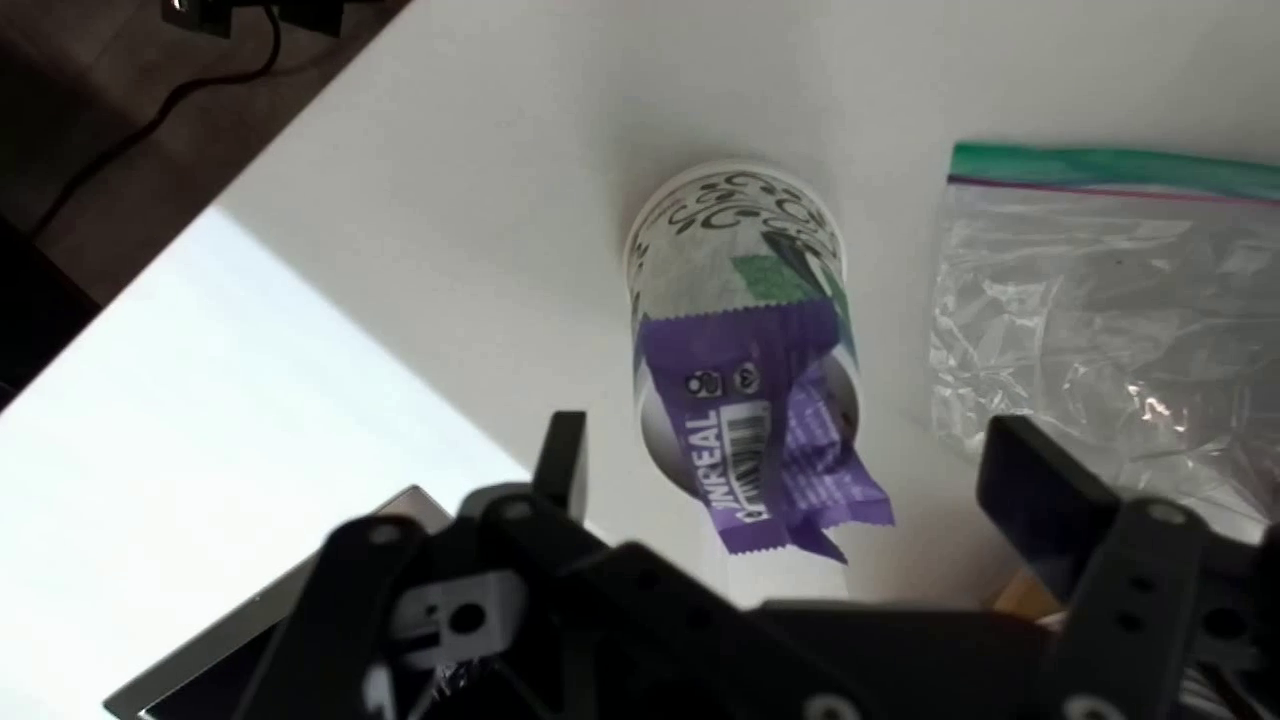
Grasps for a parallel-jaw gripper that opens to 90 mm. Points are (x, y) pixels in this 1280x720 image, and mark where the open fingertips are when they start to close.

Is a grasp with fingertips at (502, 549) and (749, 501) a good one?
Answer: No

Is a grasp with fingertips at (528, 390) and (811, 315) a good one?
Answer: No

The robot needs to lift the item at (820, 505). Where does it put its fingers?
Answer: [[618, 454], [898, 391]]

